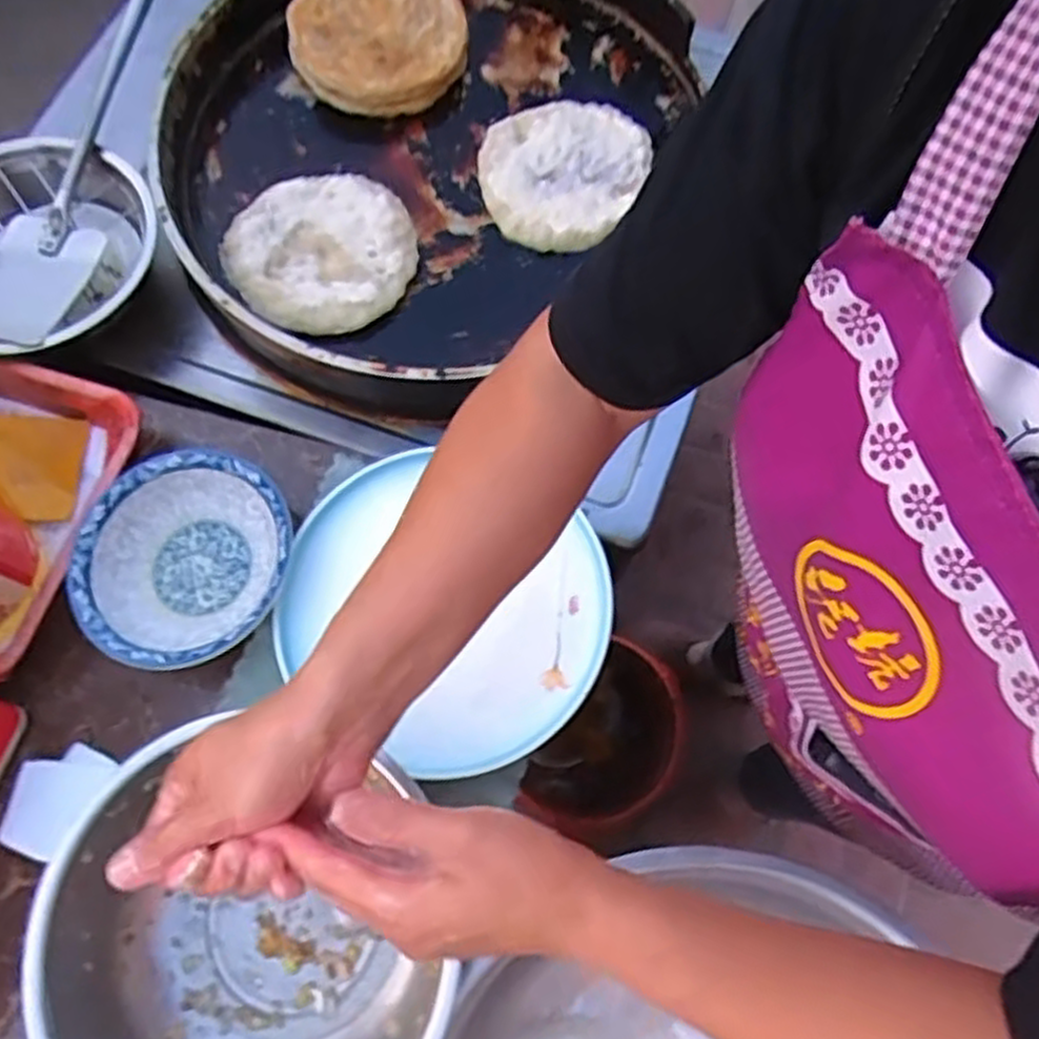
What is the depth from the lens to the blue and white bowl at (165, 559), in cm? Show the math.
Opposite edges: (70, 559), (288, 559)
True size across the line of sight ≈ 17.4 cm
Size in the image = 288 - 70 = 218 px
Focal length ≈ 810 px
Depth = focal length × true size / size in the image = 810 × 17.4 / 218 = 64.7 cm
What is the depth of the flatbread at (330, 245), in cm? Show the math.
Opposite edges: (218, 255), (418, 255)
True size across the line of sight ≈ 18.5 cm
Size in the image = 418 - 218 = 200 px
Depth = focal length × true size / size in the image = 810 × 18.5 / 200 = 74.9 cm
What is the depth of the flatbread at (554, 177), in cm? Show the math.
Opposite edges: (477, 172), (649, 172)
True size across the line of sight ≈ 16.8 cm
Size in the image = 649 - 477 = 172 px
Depth = focal length × true size / size in the image = 810 × 16.8 / 172 = 79.1 cm
